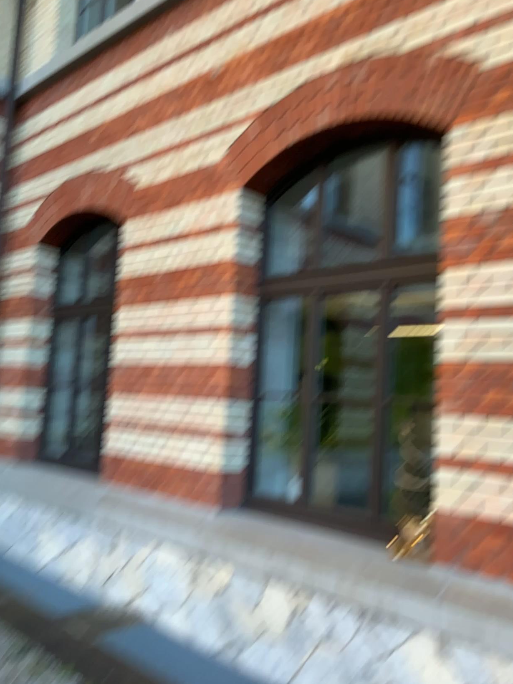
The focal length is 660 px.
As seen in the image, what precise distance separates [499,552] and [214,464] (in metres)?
2.22

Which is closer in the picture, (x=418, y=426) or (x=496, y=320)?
(x=496, y=320)

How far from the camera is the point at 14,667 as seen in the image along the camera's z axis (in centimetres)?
385

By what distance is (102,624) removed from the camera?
4.34 m

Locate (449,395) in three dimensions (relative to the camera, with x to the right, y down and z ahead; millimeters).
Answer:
(1004, 278, 3422)

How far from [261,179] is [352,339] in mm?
1443

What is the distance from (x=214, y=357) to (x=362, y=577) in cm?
193

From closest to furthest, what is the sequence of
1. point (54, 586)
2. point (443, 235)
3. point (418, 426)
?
point (443, 235)
point (418, 426)
point (54, 586)

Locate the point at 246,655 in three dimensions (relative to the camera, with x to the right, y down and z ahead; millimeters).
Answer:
(-62, 1860, 3915)

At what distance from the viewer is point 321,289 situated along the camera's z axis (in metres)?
4.56

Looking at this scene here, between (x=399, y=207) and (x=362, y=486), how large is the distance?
1775 millimetres

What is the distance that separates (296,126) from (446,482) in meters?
2.61

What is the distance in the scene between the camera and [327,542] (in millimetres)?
4024

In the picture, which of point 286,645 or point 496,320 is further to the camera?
point 286,645

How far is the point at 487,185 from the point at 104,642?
3.53m

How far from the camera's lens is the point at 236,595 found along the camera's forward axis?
4.20 m

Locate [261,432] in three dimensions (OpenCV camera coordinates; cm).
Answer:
(4, 66, 479)

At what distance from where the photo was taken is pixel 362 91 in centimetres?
415

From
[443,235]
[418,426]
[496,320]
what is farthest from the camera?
[418,426]

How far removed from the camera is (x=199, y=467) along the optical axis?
4.84 metres

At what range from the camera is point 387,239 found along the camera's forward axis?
4.15 meters

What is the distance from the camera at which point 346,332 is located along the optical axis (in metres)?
4.32
